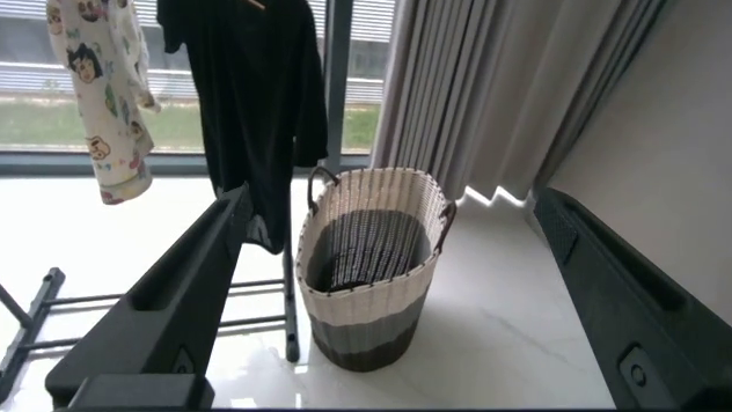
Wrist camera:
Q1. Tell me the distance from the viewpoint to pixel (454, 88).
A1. 1.403 m

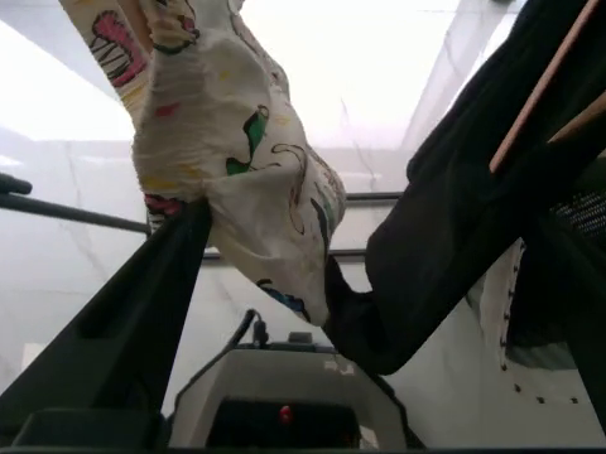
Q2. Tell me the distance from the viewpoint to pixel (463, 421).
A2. 1.004 m

